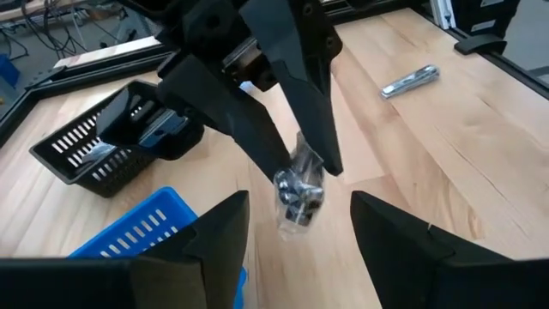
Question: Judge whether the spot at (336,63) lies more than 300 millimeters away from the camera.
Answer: Yes.

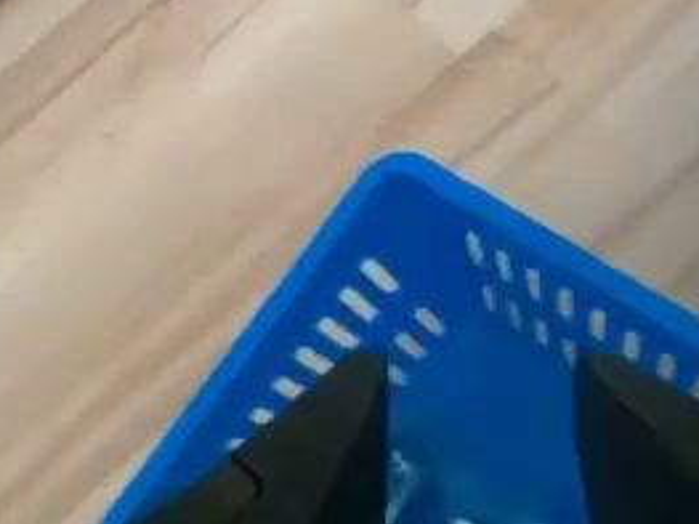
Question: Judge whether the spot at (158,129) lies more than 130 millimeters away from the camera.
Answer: Yes.

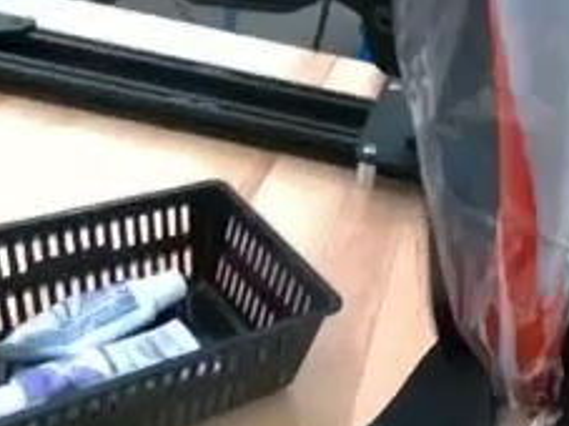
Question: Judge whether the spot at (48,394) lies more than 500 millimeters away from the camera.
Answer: No.

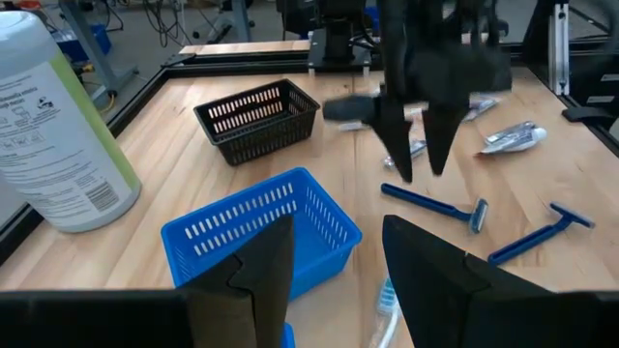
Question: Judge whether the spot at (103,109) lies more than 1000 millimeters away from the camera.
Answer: Yes.

